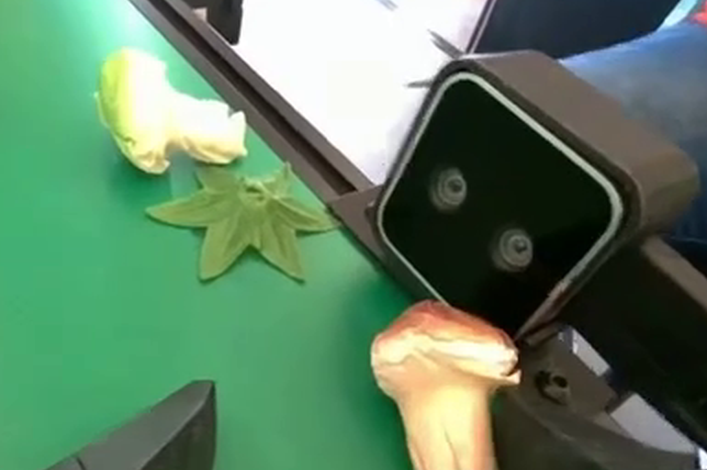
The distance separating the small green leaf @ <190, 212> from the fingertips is 2.6in.
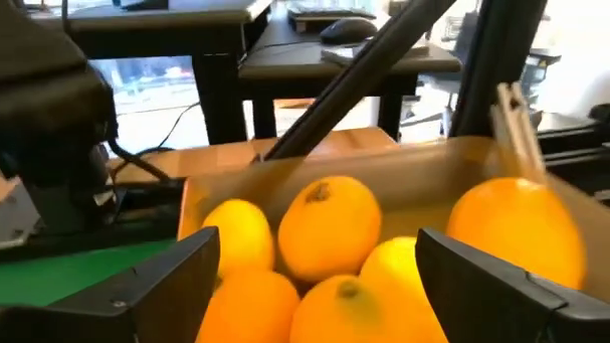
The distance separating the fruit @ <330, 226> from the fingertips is 3.5in.
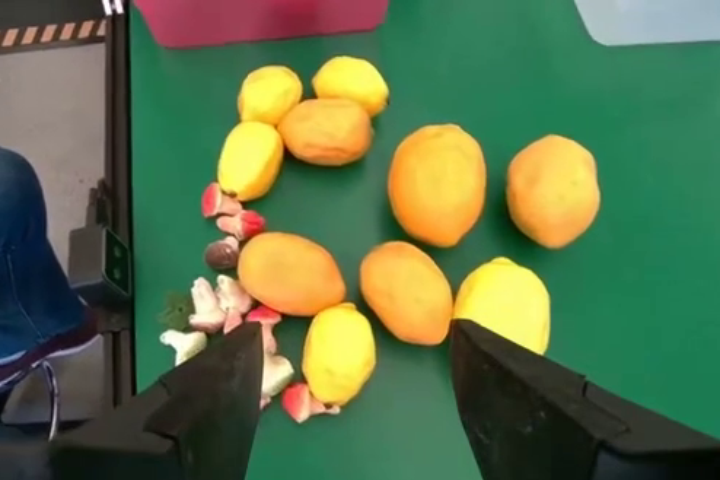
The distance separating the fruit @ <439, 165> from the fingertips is 10.8in.
